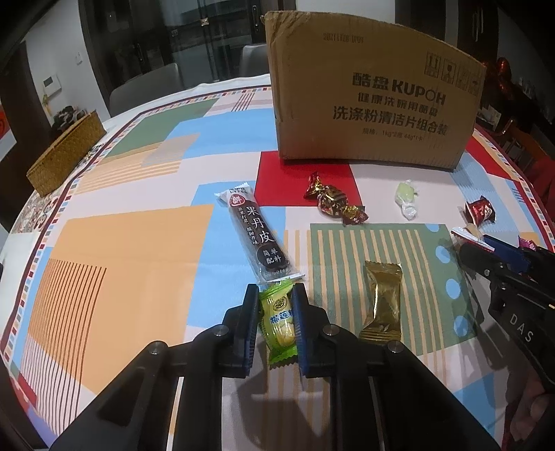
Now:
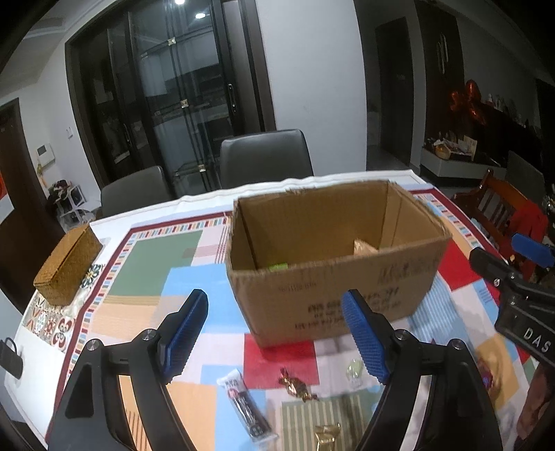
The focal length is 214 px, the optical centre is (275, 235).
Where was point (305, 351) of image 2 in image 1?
[339, 170]
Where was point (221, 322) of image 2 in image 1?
[232, 143]
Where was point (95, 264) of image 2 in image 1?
[96, 146]
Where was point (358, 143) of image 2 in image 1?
hidden
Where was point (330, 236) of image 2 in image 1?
hidden
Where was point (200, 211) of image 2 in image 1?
[217, 89]
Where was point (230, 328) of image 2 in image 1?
[244, 149]
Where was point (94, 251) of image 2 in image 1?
[97, 135]
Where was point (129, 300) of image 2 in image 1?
[125, 154]
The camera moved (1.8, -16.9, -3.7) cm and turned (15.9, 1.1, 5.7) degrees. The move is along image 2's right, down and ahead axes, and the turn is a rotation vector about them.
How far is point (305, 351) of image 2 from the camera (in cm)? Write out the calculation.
Match in image 1: (339, 170)
Lens distortion: too large to triangulate
Depth by eye ≈ 25.5 cm
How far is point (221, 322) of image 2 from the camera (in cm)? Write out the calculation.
Match in image 1: (232, 143)
Lens distortion: too large to triangulate
Depth by eye ≈ 30.5 cm
